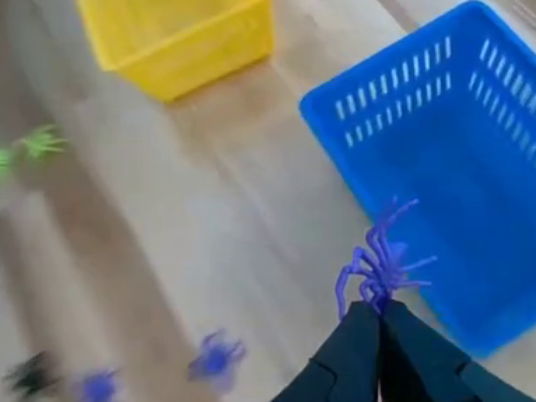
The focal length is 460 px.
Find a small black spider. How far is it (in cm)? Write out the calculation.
Position in the image: (32, 383)
Opposite edges: (13, 391), (52, 369)
Apparent span = √((52 - 13)² + (391 - 369)²) = 45 px
Real span ≈ 2.6 cm
Distance = focal length · real span / apparent span = 460 · 2.6 / 45 = 26.6 cm
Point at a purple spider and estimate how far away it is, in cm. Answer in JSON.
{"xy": [216, 362], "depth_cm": 25.7}
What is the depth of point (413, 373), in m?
0.073
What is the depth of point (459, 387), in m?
0.065
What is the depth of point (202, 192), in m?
0.292
